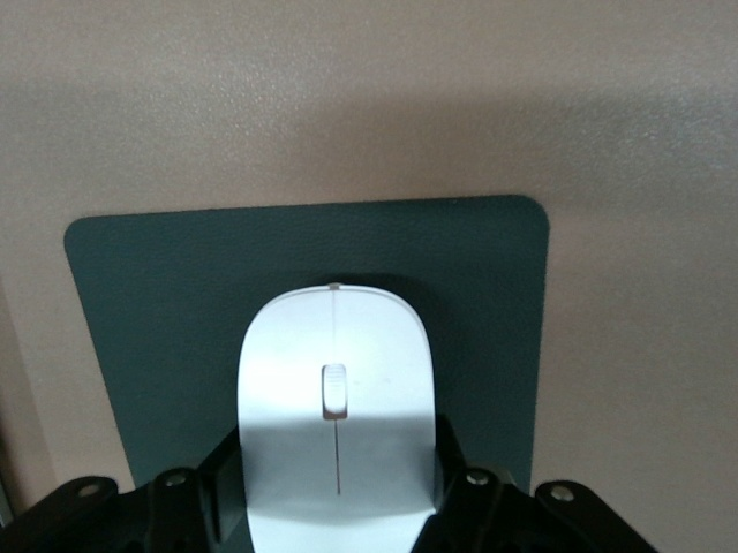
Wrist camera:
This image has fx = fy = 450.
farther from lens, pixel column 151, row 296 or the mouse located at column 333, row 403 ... Pixel column 151, row 296
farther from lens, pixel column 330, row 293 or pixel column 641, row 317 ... Pixel column 641, row 317
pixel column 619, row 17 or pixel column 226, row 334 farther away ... Pixel column 226, row 334
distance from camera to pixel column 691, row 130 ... 131 millimeters
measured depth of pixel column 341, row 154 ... 140 millimeters
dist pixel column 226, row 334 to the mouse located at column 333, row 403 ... 59 millimeters
